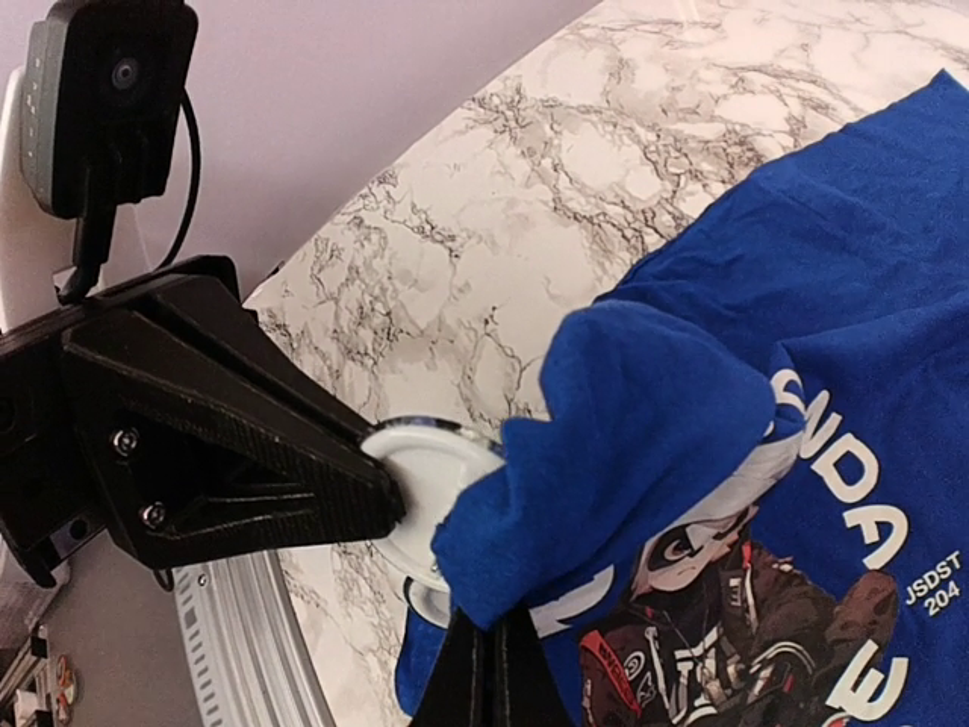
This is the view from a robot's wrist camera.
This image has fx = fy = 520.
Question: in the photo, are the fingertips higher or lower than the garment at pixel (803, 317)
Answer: Lower

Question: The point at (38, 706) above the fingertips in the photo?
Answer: Nope

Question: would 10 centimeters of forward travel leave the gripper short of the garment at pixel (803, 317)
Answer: Yep

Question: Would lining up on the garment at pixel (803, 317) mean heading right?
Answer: Yep

